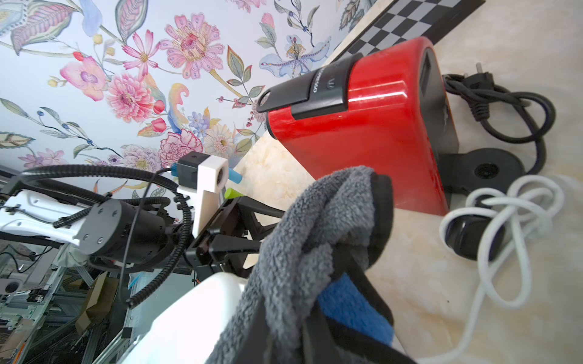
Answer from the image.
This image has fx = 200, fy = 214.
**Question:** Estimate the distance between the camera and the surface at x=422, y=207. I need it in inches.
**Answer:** Approx. 10.3 in.

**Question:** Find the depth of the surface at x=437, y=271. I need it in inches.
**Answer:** Approx. 9.5 in.

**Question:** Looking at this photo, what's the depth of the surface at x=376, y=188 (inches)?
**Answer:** Approx. 3.4 in.

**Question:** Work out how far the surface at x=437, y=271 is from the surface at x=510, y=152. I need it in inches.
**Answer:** Approx. 6.0 in.

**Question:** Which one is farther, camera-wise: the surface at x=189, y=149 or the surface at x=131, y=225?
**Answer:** The surface at x=189, y=149.

